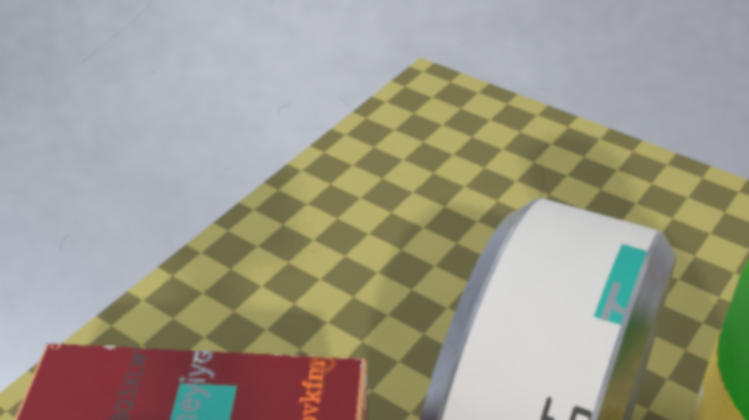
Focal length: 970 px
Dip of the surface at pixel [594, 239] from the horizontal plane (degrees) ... 13 deg
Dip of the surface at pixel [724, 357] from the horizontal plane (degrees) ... 89 deg
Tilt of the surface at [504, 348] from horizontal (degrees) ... 28 deg
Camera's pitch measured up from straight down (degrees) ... 49 deg
